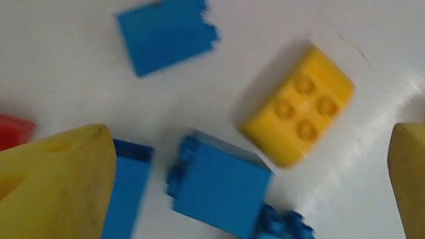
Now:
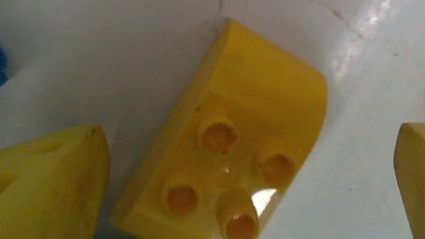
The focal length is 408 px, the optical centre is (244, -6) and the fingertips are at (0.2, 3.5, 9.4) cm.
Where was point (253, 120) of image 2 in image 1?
[322, 84]
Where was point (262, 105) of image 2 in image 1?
[326, 79]
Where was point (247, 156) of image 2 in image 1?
[317, 99]
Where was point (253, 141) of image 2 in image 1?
[321, 93]
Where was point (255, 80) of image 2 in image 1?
[325, 68]
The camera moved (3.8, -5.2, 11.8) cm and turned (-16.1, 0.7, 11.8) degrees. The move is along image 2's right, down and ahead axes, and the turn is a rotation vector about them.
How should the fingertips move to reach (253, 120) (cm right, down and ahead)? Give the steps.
In image 1: (322, 84)
Lens distortion: small
Corrected for the turn = (322, 84) rotated by (16.1, -0.7, -11.8) degrees = (320, -48)
Parallax in y = -48 - 120 = -168 px
Pixels from centre = -48 - (-6) = -42 px
Depth = (focal length · move down - pixels from centre · move ahead) / parallax = (408 · (-5.2) - (-42) · 11.8) / (-168) = (-2121.6 - (-495.6)) / (-168) = -1626 / (-168) = 9.7 cm
Right of the camera = (x - centre x) · depth / focal length = (253 - 244) · 9.7 / 408 = 0.2 cm
Down from the camera = (y - centre y) · depth / focal length = (120 - (-6)) · 9.7 / 408 = 3.0 cm
Offset = (right, down, depth) - fingertips = (0.2, 3.0, 9.7) - (0.2, 3.5, 9.4) = (0.0, -0.5, 0.3) cm
Is that point where the fingertips would close? yes
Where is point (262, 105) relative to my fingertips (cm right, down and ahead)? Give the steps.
In image 1: (326, 79)
Lens distortion: small
Corrected for the turn = (326, 79) rotated by (16.1, -0.7, -11.8) degrees = (324, -54)
Parallax in y = -54 - 105 = -159 px
Pixels from centre = -54 - (-6) = -48 px
Depth = (focal length · move down - pixels from centre · move ahead) / parallax = (408 · (-5.2) - (-48) · 11.8) / (-159) = (-2121.6 - (-566.4)) / (-159) = -1555.2 / (-159) = 9.8 cm
Right of the camera = (x - centre x) · depth / focal length = (262 - 244) · 9.8 / 408 = 0.4 cm
Down from the camera = (y - centre y) · depth / focal length = (105 - (-6)) · 9.8 / 408 = 2.7 cm
Offset = (right, down, depth) - fingertips = (0.4, 2.7, 9.8) - (0.2, 3.5, 9.4) = (0.2, -0.8, 0.4) cm
Is that point where the fingertips would close? maybe
